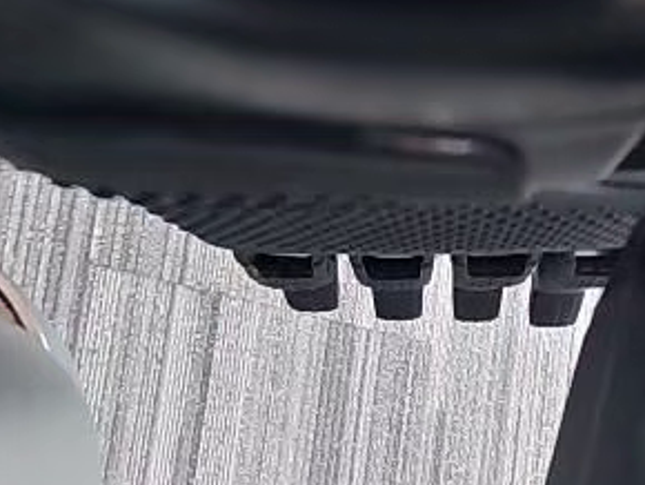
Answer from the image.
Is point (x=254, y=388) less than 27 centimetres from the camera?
no
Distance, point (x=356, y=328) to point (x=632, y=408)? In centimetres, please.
approx. 56.4 centimetres
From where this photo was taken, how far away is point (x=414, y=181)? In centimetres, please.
approx. 6.8 centimetres
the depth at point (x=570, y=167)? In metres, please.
approx. 0.062 metres
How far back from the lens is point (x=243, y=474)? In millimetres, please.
approx. 568 millimetres
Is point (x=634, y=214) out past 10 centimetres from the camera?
no
